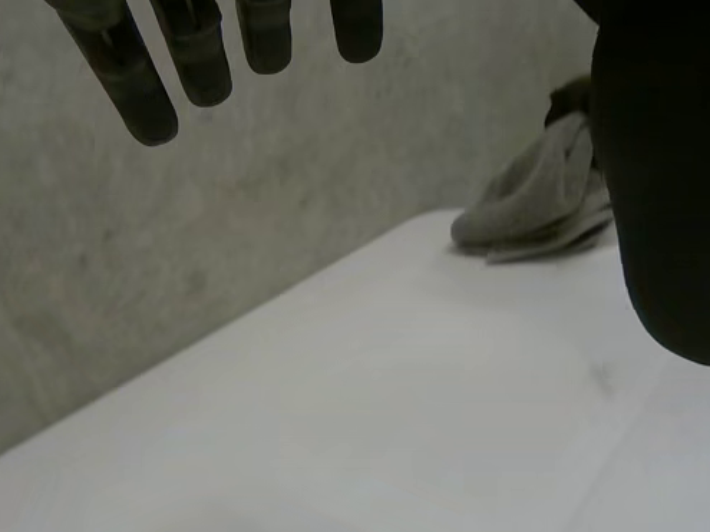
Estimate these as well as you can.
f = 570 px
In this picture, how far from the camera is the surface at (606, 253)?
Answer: 22.8 inches.
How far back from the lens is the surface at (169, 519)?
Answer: 15.2 inches.
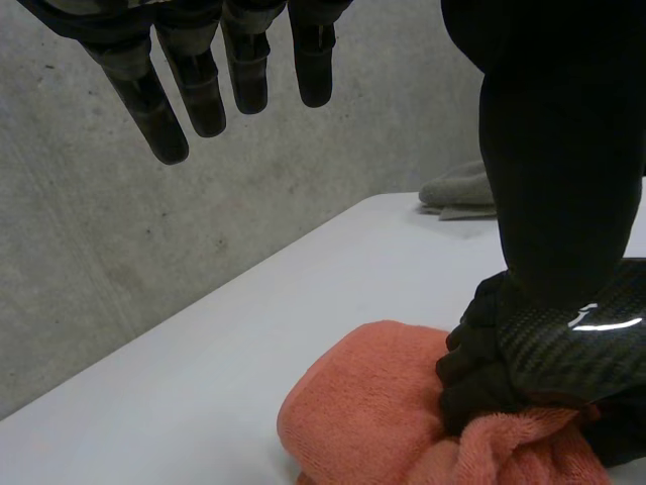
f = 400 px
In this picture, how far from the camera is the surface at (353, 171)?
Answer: 39.1 inches.
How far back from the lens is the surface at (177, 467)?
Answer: 14.0 inches.
